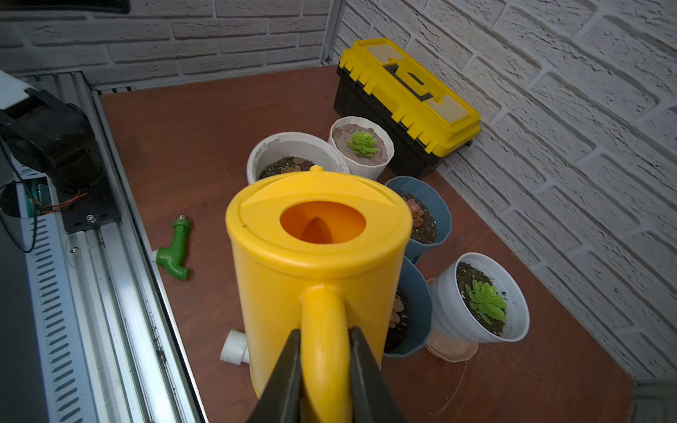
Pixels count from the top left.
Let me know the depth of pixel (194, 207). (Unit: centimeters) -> 45.5 cm
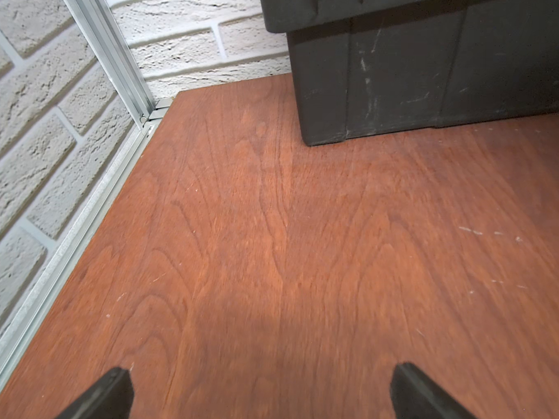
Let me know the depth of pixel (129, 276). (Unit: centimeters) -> 22.8 cm
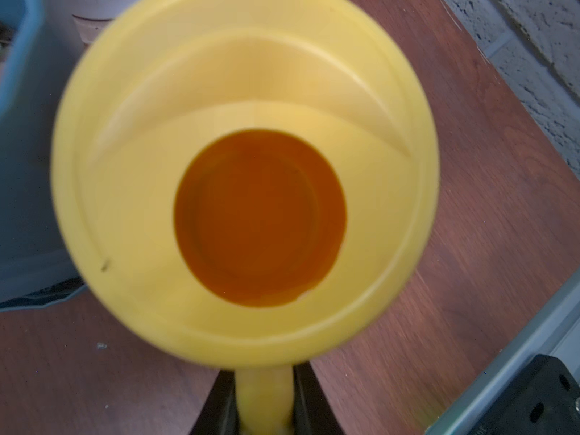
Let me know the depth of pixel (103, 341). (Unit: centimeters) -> 14.8 cm
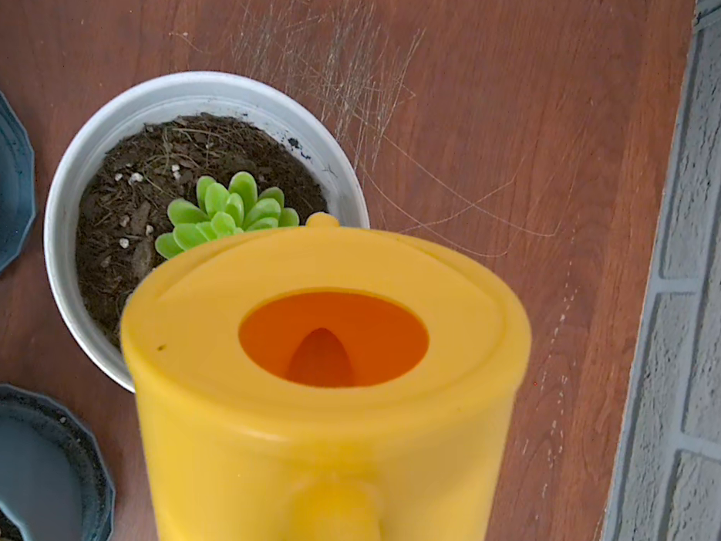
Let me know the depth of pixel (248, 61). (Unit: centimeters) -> 34.1 cm
